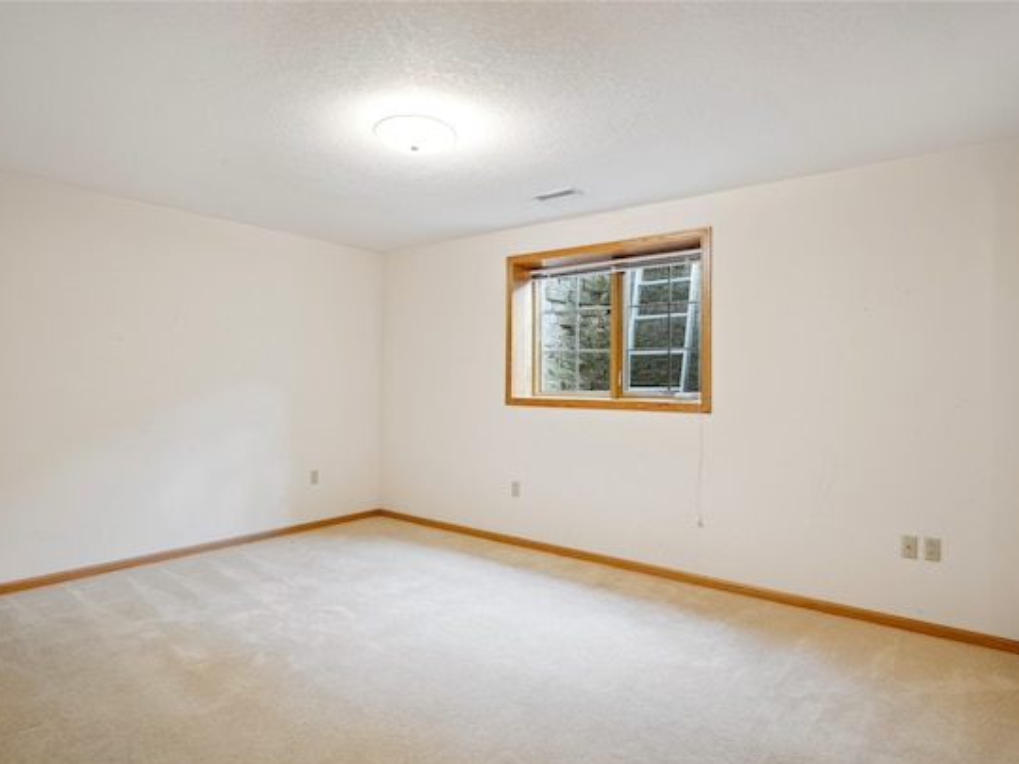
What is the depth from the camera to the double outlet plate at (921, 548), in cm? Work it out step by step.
Edge pixels: (900, 546), (942, 550)
Physical size parallel to the image plane ~ 20.1 cm
Size in pixels = sqrt((942 - 900)**2 + (550 - 546)**2) = 42 px
Focal length ~ 620 px
Distance from the camera = focal length * physical size / size in pixels = 620 * 20.1 / 42 = 296.7 cm
